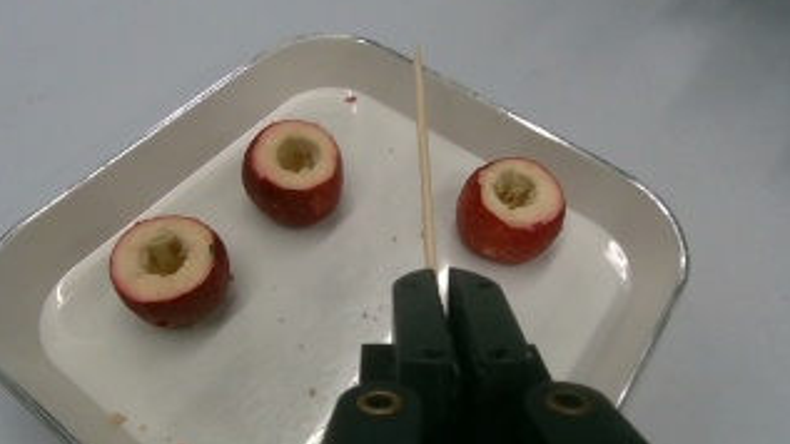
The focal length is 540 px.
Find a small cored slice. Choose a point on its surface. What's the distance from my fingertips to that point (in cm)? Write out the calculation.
Where the fingertips would meet: at (432, 320), depth ≈ 11.4 cm
Small cored slice: at (170, 275), depth ≈ 13.4 cm
Forward = object depth - fingertip depth = 13.4 - 11.4 = 2.0 cm
Right of the fingertips ≈ -6.3 cm
Down from the fingertips ≈ -1.0 cm
Distance = √(forward² + right² + down²) = √(2.0² + (-6.3)² + (-1.0)²) = 6.7 cm
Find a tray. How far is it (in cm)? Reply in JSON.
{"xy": [175, 405], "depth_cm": 13.6}
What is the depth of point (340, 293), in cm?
15.5
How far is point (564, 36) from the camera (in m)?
0.230
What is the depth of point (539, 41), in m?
0.227
